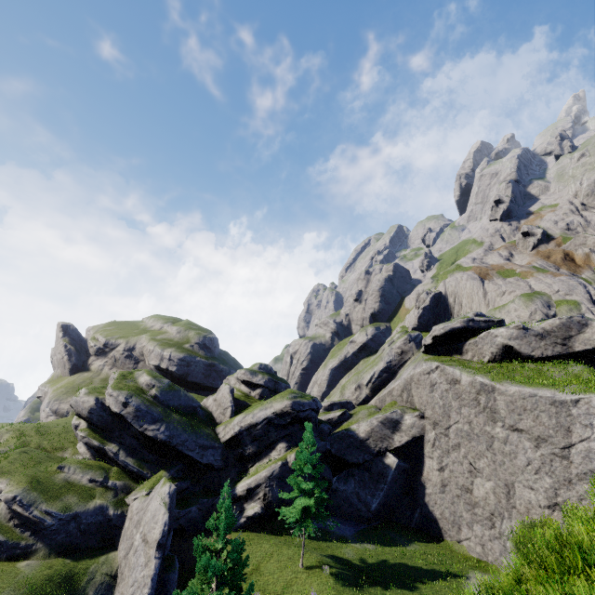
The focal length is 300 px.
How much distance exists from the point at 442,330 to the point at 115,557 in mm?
39948

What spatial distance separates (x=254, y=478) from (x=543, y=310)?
4648 centimetres

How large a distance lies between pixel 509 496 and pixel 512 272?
46886 millimetres

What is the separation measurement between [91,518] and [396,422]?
32092mm

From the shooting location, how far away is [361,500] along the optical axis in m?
33.6

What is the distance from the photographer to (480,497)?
28.1 m

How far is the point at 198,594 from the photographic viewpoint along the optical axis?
510 inches

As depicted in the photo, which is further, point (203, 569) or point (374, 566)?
point (374, 566)

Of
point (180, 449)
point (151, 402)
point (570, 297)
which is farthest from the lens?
point (570, 297)

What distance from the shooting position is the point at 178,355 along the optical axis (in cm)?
5669

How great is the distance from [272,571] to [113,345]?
54621 mm

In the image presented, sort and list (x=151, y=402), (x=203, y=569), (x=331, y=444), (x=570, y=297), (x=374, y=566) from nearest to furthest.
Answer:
(x=203, y=569)
(x=374, y=566)
(x=151, y=402)
(x=331, y=444)
(x=570, y=297)

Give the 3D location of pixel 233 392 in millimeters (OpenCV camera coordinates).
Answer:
(-8496, 12712, 39688)

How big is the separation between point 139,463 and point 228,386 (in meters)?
12.4

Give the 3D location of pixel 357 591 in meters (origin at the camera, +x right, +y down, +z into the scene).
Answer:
(4.21, 20.65, 20.88)

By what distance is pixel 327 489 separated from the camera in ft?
126

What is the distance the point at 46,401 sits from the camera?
5203 centimetres

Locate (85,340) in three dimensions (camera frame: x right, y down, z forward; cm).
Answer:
(-4692, 959, 6600)

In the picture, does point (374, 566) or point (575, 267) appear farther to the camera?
point (575, 267)

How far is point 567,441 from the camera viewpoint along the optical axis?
2228 cm

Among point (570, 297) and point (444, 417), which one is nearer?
point (444, 417)

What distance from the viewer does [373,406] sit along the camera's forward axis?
40.9 metres

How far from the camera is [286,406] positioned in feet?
107
